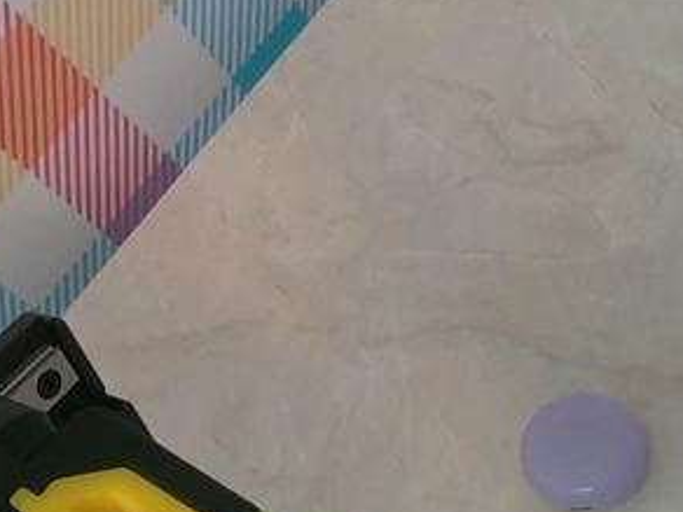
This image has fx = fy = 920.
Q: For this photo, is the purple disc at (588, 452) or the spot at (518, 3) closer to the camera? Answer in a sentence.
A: Comparing how far the purple disc at (588, 452) and the spot at (518, 3) are from the camera, the nearer is the purple disc at (588, 452).
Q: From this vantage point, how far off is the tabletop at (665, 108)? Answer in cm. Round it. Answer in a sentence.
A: The tabletop at (665, 108) lies at roughly 50 centimetres from the camera.
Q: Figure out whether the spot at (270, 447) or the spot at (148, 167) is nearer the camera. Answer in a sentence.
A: Looking at the spot at (148, 167) and the spot at (270, 447), the camera sits closer to the spot at (270, 447).
